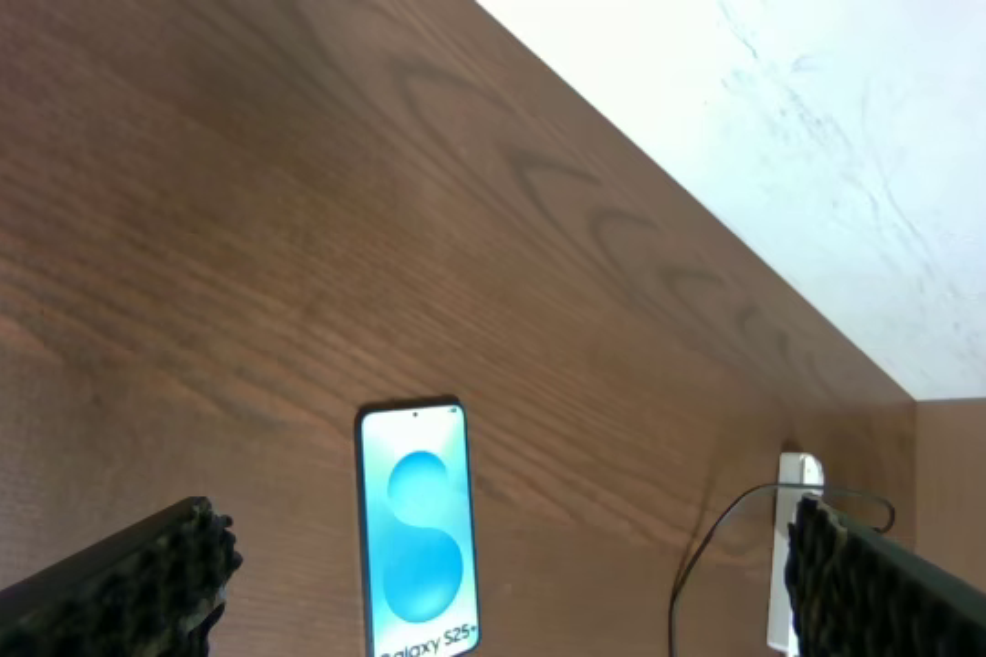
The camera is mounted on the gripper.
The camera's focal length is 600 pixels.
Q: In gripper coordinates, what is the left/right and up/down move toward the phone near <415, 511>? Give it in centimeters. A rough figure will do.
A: left by 6; down by 19
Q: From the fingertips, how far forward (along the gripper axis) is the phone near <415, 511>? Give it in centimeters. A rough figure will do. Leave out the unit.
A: 20
